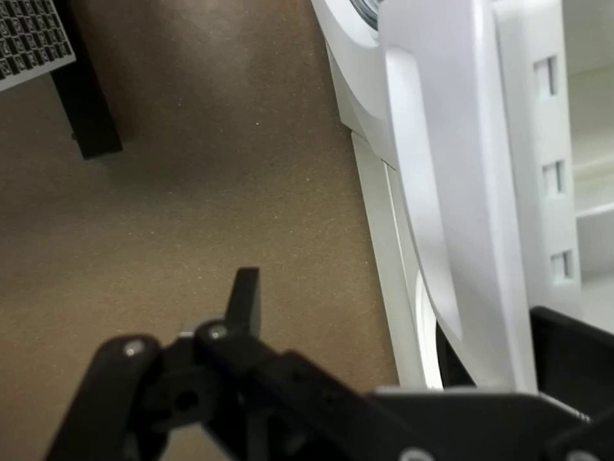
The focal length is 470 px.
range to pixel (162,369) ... 109 mm
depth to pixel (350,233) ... 989 mm
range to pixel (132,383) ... 95 mm
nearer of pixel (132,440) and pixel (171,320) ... Pixel (132,440)
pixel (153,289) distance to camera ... 977 mm
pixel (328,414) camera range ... 81 mm
